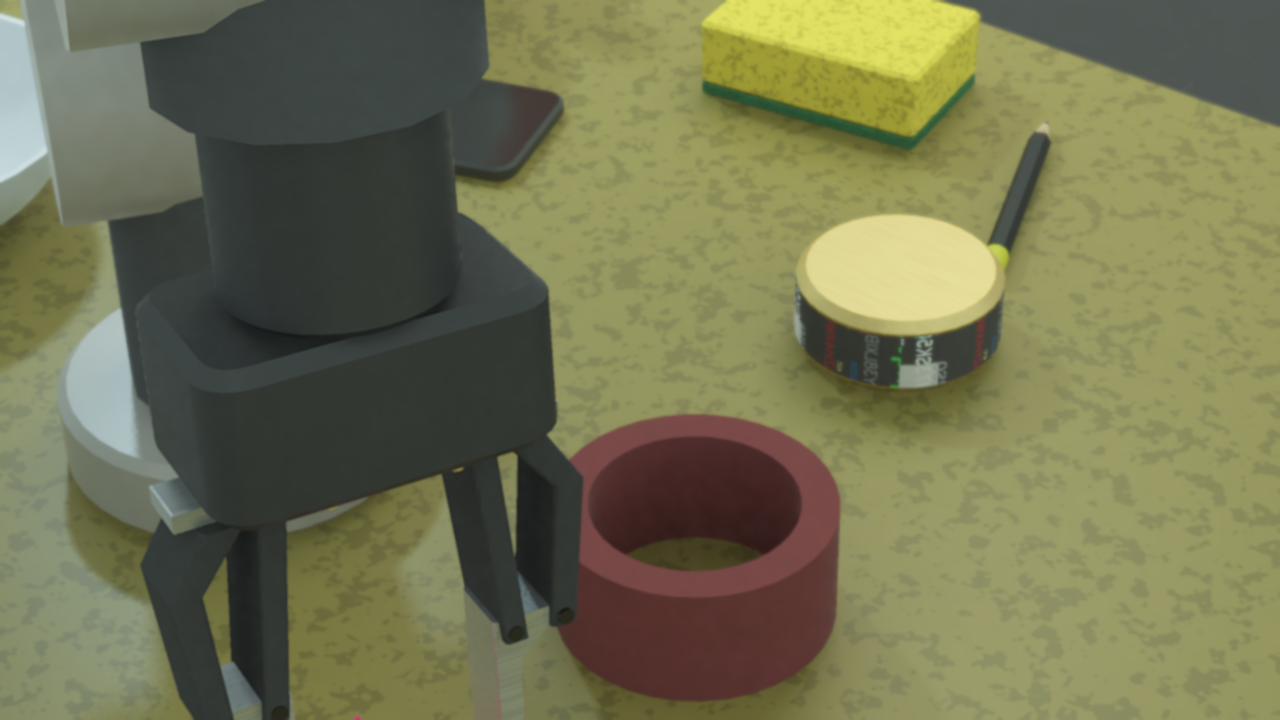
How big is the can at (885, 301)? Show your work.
Real size ~ 8.3 cm
Opposite edges: (795, 295), (1002, 311)
Size in pixels = sqrt((1002 - 795)**2 + (311 - 295)**2) = 208 px
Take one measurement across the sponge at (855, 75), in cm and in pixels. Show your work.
Real size ~ 12.8 cm
Opposite edges: (702, 75), (974, 75)
Size in pixels = 974 - 702 = 272 px
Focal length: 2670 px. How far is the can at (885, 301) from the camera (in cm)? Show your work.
Distance = focal length * real size / size in pixels = 2670 * 8.3 / 208 = 106.5 cm
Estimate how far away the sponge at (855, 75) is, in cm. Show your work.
Distance = focal length * real size / size in pixels = 2670 * 12.8 / 272 = 125.6 cm
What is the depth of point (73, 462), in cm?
102.4
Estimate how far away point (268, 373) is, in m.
0.62
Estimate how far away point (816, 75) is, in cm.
123.1
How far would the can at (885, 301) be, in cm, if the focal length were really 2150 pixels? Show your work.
Distance = focal length * real size / size in pixels = 2150 * 8.3 / 208 = 85.8 cm
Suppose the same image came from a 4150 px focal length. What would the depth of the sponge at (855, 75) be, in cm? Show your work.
Distance = focal length * real size / size in pixels = 4150 * 12.8 / 272 = 195.3 cm
